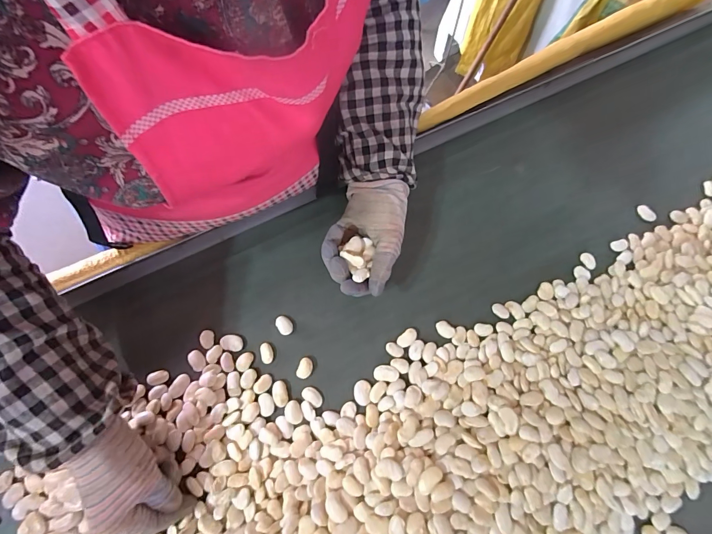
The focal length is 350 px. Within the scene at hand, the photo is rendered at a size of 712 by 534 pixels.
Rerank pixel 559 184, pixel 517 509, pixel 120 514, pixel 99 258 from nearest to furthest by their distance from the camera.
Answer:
1. pixel 120 514
2. pixel 517 509
3. pixel 99 258
4. pixel 559 184

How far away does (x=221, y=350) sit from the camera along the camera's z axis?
424mm

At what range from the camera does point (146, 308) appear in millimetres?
442

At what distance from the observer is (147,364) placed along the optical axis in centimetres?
41.9

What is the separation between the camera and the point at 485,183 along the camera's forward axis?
50.1 cm

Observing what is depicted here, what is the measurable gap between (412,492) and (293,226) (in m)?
0.334

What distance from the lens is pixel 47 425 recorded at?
0.947 feet

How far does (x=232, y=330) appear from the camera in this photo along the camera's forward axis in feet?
1.420

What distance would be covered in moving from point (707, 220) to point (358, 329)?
501 mm

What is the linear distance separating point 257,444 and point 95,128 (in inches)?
13.35

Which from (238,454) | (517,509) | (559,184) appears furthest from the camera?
(559,184)

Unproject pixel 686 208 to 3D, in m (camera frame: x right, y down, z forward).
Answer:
(0.464, -0.082, 0.492)

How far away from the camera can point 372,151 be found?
1.305 ft

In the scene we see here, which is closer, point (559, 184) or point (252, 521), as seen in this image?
point (252, 521)

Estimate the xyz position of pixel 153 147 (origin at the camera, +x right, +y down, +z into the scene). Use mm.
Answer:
(-126, -75, 218)

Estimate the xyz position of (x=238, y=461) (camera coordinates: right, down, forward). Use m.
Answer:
(-0.129, 0.214, 0.386)

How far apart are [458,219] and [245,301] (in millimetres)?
305

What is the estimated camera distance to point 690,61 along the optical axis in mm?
580

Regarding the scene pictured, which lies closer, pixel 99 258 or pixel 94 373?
pixel 94 373

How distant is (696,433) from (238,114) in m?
0.554

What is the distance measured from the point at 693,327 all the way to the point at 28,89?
628 millimetres

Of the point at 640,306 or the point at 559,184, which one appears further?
the point at 559,184

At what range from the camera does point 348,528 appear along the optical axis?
349 millimetres
